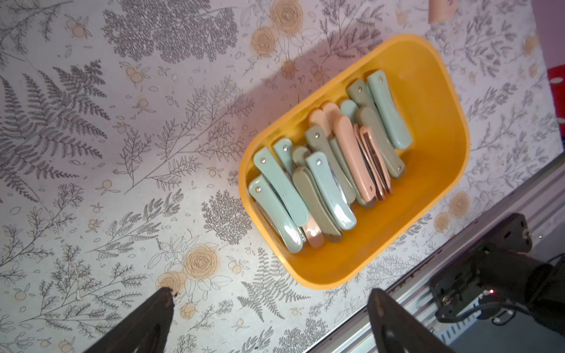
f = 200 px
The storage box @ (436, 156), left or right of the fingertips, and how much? 8 in right
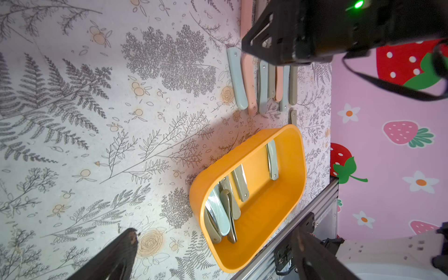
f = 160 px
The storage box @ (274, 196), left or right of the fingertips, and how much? 5 in right
